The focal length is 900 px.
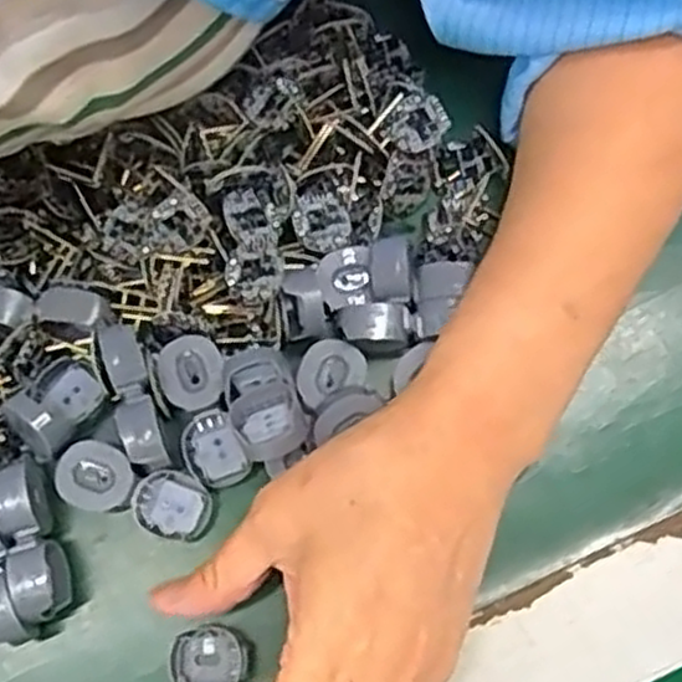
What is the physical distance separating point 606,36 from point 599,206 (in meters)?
0.059

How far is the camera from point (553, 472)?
1.128ft

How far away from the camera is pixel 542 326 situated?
295mm

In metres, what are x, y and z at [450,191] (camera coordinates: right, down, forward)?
(0.045, -0.061, 0.370)

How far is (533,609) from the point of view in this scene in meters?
0.333

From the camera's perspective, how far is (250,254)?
0.338m

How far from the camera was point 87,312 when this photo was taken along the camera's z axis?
0.346 metres

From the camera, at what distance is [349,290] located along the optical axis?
1.146 ft

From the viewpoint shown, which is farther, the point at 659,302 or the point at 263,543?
the point at 659,302

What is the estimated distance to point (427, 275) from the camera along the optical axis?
0.344m

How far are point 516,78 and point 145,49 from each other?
0.446 ft

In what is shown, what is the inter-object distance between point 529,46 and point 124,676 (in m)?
0.273

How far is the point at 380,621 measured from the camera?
275mm

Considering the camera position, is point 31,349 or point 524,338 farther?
point 31,349

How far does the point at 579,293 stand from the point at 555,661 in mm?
136

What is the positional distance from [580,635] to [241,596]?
12.6 cm

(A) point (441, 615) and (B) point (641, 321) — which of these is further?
(B) point (641, 321)

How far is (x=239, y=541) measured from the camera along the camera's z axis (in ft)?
1.022

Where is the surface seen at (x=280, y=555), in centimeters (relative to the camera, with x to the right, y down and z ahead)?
(-2.0, 7.2, 30.0)

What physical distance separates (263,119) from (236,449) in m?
0.129

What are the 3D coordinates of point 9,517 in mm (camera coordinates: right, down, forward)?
(-119, 63, 325)
